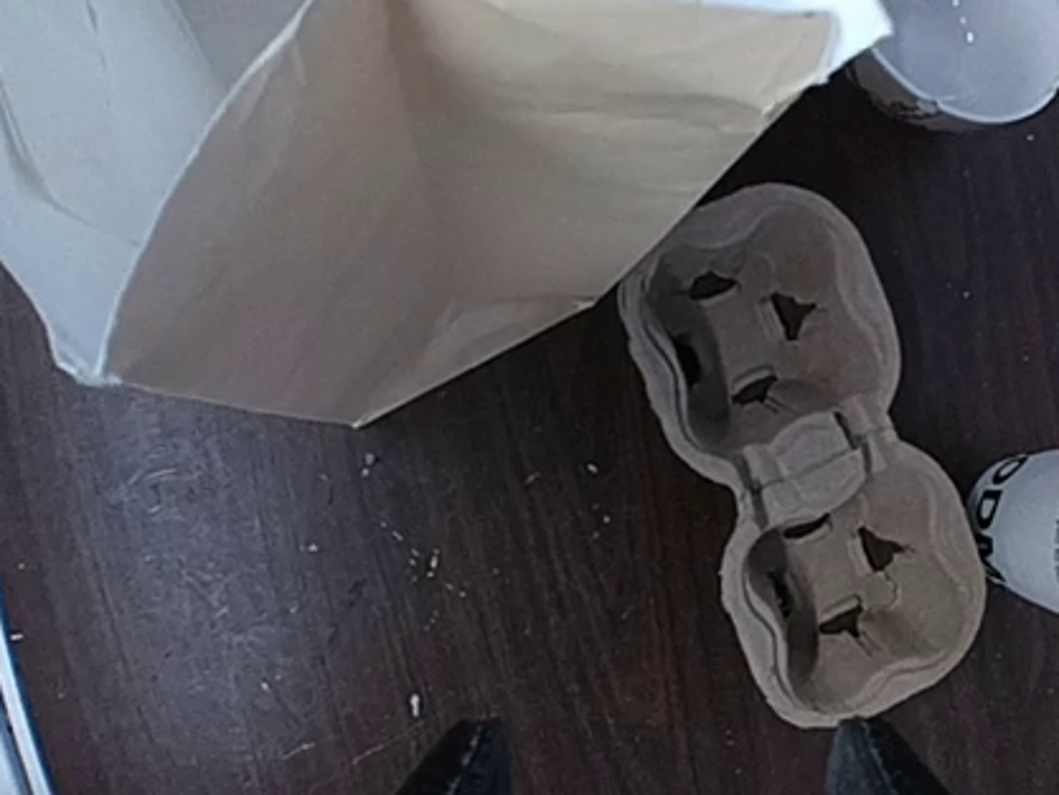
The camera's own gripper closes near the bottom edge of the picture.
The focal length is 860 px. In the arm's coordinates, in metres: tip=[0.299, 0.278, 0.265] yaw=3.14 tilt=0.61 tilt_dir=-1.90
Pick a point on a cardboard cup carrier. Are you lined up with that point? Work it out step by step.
Cardboard cup carrier: at (796, 440)
Going straight down, the gripper lands at: (532, 542)
Offset right in the image ≈ 0.097 m
Offset up in the image ≈ 0.039 m
Image right, in the arm's axes = (cos(yaw), sin(yaw)) = (cos(3.14), sin(3.14)) = (-1.000, 0.002)
Image up, in the arm's axes = (-sin(yaw), cos(yaw)) = (-0.002, -1.000)
Move = offset right · image right + offset up · image up = 0.097 · (-1.000, 0.002) + 0.039 · (-0.002, -1.000) = (-0.097, -0.039) m
New position = tip + move = (0.299, 0.278) + (-0.097, -0.039) = (0.202, 0.239) m
Distance to move = √((-0.097)² + (-0.039)²) = 0.105 m
Lined up (within 0.02 m)? 0.105 ≥ 0.02, so no
